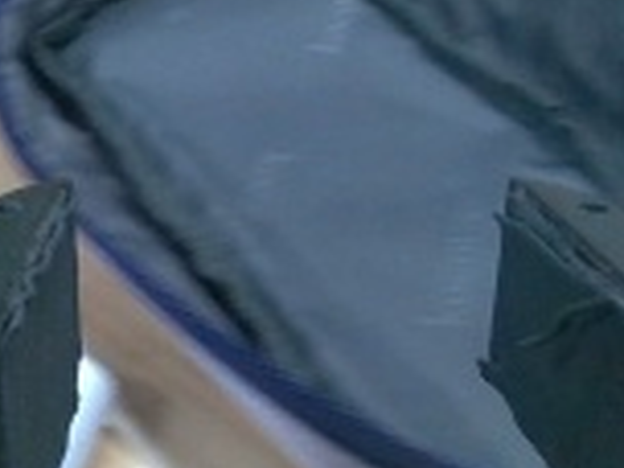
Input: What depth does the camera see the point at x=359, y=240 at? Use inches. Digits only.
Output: 8.0
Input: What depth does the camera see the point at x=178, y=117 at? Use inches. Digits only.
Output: 9.1
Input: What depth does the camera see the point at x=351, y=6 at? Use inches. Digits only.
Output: 10.1
